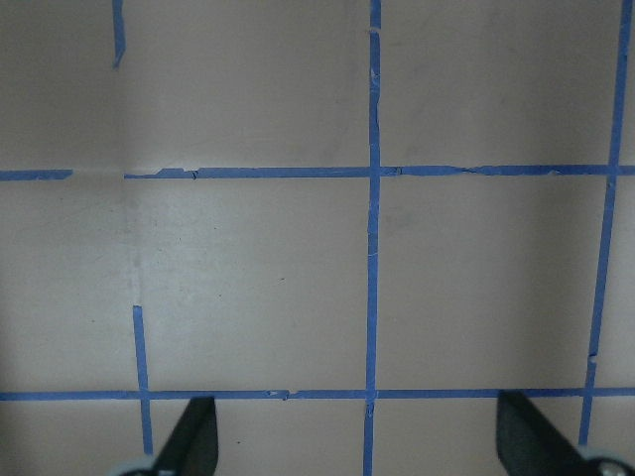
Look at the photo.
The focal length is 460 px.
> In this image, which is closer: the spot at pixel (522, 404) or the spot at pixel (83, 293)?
spot at pixel (522, 404)
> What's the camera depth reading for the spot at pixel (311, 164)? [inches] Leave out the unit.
18.1
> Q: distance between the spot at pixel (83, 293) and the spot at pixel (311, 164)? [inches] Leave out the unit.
10.8
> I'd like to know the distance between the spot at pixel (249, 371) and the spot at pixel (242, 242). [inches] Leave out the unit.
5.6
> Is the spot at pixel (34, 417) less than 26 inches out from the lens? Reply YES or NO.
YES
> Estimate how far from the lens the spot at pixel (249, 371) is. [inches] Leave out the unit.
19.7
